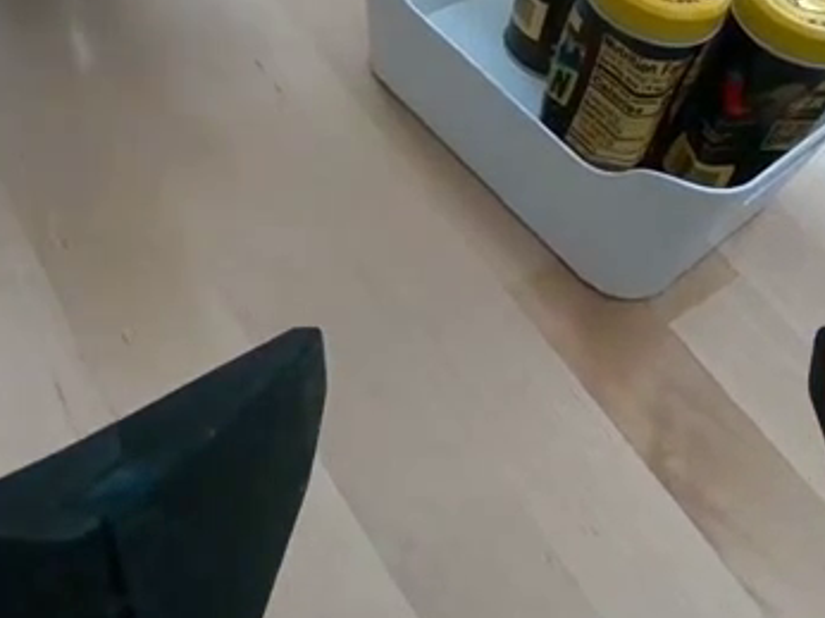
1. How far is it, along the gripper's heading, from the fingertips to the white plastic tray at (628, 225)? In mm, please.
161 mm or so.
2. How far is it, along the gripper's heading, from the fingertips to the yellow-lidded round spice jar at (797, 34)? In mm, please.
166 mm or so.
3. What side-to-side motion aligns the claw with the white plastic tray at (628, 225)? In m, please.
My estimate is 0.03 m right.
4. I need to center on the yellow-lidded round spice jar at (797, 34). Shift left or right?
Easy: right.
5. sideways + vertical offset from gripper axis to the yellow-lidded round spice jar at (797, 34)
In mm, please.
It's 86 mm right and 29 mm up in the gripper's frame.
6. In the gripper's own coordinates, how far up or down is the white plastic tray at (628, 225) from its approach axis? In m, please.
The up/down offset of the white plastic tray at (628, 225) from the tool axis, in gripper coordinates, is 0.04 m down.
